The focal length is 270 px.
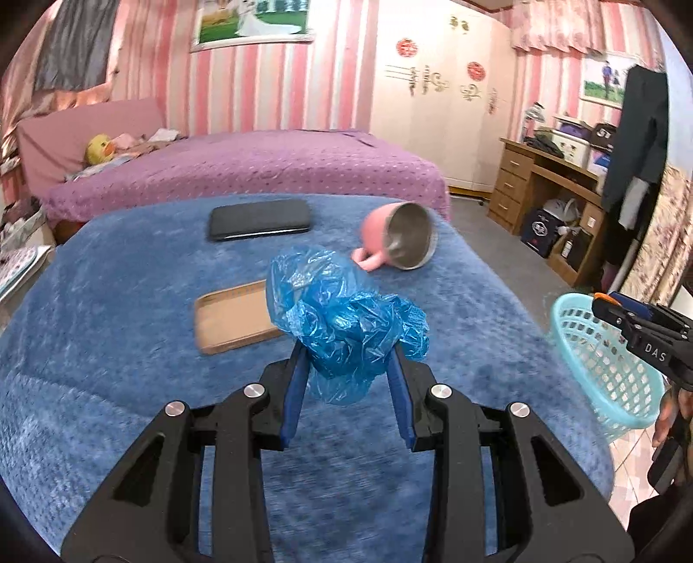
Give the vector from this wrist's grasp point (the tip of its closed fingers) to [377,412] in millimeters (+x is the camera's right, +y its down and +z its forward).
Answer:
(22, 60, 38)

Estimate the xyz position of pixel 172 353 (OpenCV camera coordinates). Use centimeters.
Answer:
(-14.8, 6.6, 18.6)

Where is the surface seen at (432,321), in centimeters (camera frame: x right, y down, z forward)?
(8.3, 4.4, 24.8)

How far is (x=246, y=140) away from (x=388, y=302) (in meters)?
1.825

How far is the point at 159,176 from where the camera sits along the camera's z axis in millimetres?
838

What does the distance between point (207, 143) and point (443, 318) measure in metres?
1.905

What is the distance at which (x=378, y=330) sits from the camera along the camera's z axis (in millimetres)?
101

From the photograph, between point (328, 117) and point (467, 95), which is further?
point (328, 117)

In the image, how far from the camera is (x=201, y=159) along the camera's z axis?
0.991 m

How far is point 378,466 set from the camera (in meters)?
0.135

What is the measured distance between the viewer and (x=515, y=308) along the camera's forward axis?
268mm

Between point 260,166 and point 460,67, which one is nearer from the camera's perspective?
point 260,166

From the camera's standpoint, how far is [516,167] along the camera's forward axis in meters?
1.713

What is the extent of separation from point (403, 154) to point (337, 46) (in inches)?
81.16

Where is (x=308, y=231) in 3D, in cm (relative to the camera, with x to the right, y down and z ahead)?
(-5.5, -6.4, 38.0)

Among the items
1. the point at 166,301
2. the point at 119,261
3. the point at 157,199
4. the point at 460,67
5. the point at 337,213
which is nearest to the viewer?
the point at 166,301

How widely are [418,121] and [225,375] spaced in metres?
2.552

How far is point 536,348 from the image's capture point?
0.216 metres

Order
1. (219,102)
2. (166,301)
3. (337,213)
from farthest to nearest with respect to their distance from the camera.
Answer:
(219,102)
(337,213)
(166,301)

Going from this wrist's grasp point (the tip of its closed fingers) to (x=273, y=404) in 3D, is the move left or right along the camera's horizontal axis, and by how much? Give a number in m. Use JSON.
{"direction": "left", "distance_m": 0.022}

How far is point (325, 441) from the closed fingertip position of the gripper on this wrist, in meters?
0.074

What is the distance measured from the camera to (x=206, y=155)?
1.076 metres

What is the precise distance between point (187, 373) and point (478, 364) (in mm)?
240

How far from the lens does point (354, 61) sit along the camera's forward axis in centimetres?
217.0

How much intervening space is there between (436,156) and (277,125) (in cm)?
167.0

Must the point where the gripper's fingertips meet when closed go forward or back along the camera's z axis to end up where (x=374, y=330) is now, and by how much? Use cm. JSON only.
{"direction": "back", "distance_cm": 3.0}

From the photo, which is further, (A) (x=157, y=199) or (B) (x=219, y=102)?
(B) (x=219, y=102)
